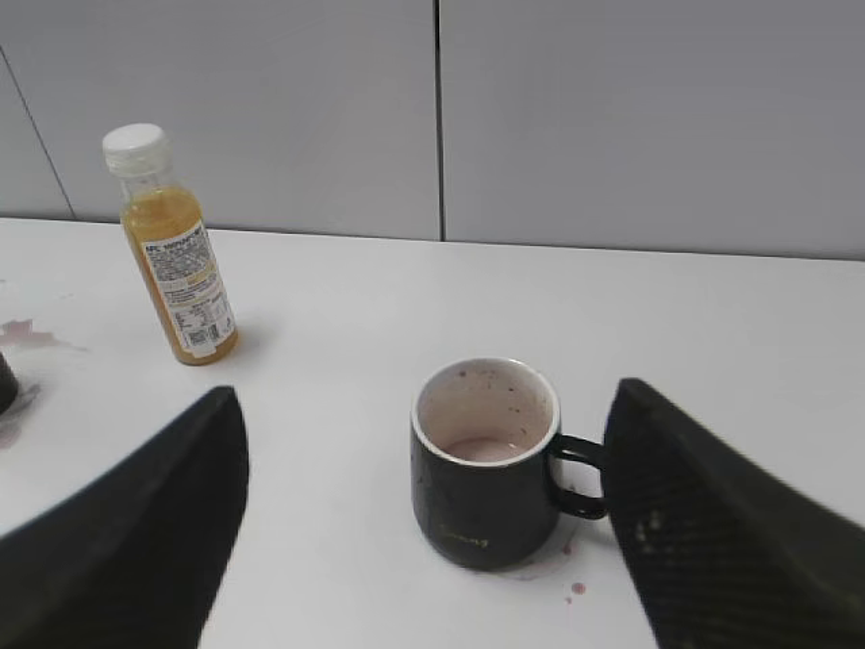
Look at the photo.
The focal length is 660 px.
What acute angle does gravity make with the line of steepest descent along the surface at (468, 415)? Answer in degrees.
1
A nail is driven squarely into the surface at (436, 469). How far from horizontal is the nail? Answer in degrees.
6
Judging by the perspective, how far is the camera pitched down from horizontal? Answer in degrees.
41
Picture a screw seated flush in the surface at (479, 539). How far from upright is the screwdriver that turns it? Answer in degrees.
86
